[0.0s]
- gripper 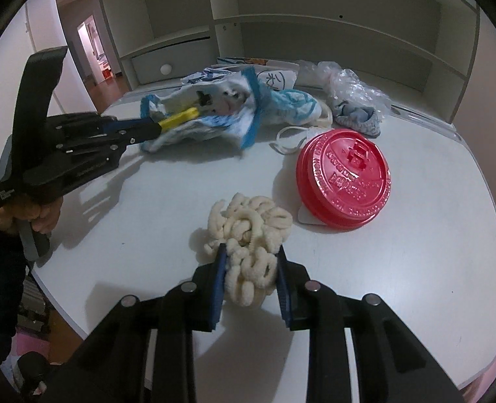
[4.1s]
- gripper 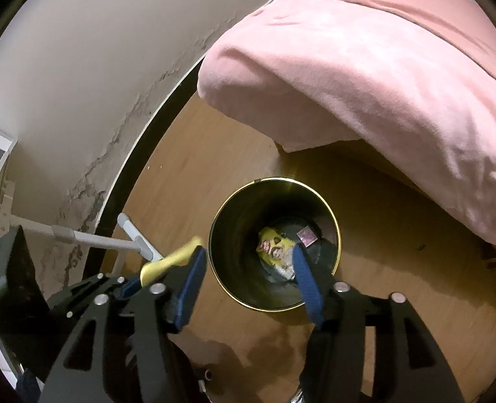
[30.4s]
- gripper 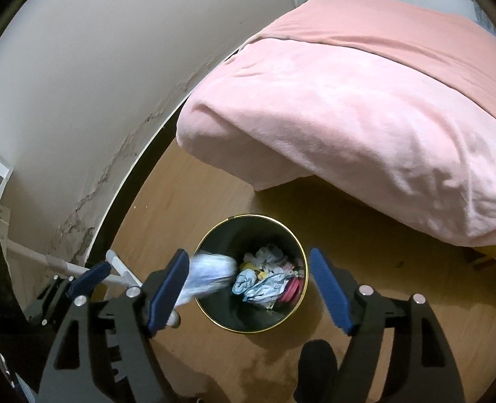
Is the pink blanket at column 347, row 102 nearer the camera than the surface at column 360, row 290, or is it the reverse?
the surface at column 360, row 290
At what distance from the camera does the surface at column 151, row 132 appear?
35.1 inches
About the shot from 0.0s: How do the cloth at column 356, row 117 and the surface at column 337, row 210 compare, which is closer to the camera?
the surface at column 337, row 210
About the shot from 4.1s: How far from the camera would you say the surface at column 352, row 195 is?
21.3 inches
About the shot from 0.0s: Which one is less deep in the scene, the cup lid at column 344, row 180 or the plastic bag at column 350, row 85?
the cup lid
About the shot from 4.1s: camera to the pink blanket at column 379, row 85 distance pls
5.8 inches
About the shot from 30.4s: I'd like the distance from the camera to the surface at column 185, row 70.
35.5 inches
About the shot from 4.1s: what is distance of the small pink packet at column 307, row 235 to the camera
21.1 inches
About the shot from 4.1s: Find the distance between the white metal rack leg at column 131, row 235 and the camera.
29.4 inches
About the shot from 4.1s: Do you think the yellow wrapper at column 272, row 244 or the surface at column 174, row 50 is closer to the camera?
the yellow wrapper at column 272, row 244
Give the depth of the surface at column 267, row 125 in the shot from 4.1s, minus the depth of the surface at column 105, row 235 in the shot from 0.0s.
5.9 inches
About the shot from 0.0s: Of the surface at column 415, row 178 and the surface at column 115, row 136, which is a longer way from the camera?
the surface at column 415, row 178
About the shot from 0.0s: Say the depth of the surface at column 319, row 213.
5.5 inches
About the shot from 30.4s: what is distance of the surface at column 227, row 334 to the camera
21.2 inches
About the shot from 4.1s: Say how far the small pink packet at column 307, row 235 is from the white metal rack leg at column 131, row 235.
27.6 inches
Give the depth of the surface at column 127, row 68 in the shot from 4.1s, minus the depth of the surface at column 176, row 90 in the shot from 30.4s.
-13.9 inches
